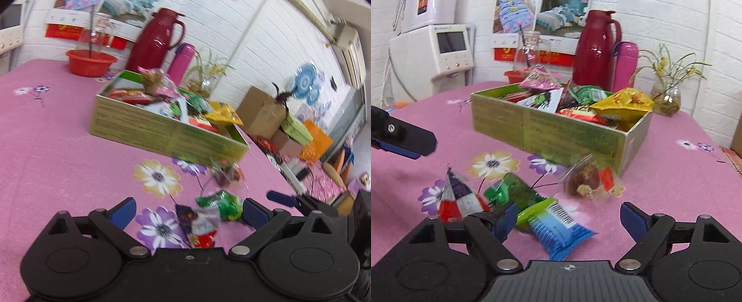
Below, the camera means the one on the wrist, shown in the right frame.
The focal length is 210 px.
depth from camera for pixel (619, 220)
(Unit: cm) 19.4cm
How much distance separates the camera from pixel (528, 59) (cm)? 65.1cm
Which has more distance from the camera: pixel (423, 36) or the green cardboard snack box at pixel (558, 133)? pixel (423, 36)
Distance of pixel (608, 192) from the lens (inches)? 8.1in
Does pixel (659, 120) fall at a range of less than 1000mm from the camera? yep
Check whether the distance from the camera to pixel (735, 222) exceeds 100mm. yep
